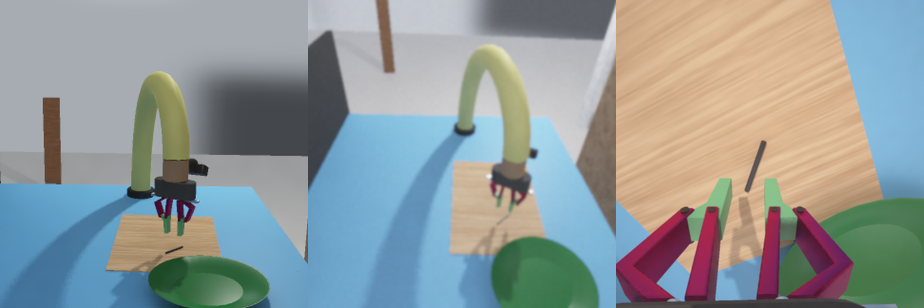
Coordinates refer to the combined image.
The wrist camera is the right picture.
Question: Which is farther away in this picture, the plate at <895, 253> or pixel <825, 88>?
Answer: plate at <895, 253>

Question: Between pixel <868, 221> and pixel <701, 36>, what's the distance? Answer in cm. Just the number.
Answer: 24.3

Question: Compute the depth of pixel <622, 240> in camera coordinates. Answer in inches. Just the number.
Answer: 8.8

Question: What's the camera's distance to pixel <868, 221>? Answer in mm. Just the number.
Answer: 214

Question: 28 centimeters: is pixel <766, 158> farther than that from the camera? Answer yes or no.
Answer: no

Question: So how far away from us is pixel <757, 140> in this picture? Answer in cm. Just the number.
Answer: 17.7

